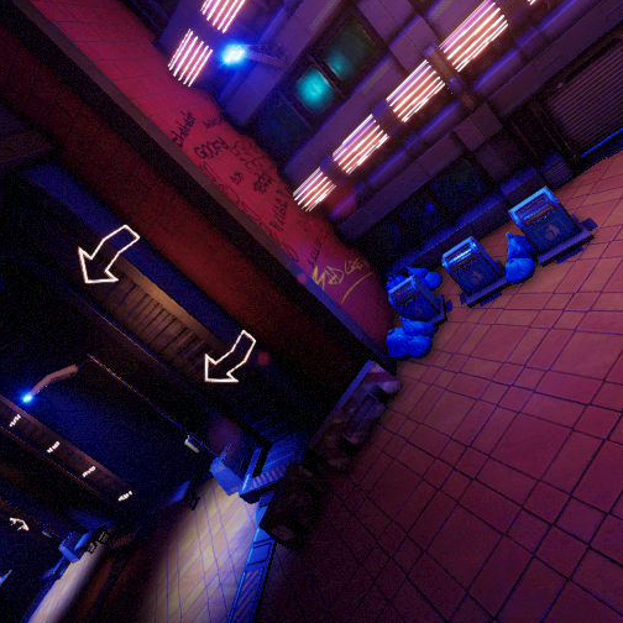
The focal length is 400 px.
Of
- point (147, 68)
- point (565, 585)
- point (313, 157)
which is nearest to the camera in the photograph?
point (565, 585)

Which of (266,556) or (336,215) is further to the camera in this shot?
(336,215)

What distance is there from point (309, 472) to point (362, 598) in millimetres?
2785

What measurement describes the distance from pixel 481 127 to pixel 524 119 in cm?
129

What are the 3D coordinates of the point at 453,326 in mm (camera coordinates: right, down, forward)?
(3345, 371, 9704)

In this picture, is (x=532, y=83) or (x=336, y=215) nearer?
(x=532, y=83)

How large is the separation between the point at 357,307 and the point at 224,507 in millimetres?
7064

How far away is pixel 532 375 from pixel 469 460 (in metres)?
1.83

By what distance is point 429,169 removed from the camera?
1101 cm

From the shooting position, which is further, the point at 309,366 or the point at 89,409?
the point at 89,409

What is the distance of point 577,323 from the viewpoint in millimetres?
7141

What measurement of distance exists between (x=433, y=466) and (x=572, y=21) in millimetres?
9946

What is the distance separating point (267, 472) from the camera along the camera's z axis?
10196 mm

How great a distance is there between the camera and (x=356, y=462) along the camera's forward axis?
8677 mm

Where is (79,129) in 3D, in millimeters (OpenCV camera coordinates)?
(-4996, -3918, 8189)

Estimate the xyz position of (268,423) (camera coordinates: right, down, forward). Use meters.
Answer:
(-1.24, 3.17, 11.14)

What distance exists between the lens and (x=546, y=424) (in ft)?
20.3

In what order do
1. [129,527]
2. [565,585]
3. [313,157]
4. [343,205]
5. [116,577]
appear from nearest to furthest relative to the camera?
1. [565,585]
2. [313,157]
3. [343,205]
4. [116,577]
5. [129,527]

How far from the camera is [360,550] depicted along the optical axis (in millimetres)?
6946

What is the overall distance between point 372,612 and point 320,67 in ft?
38.3

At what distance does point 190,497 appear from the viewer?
45.1 feet

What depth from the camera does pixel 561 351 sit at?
695 centimetres

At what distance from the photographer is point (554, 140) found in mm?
10449
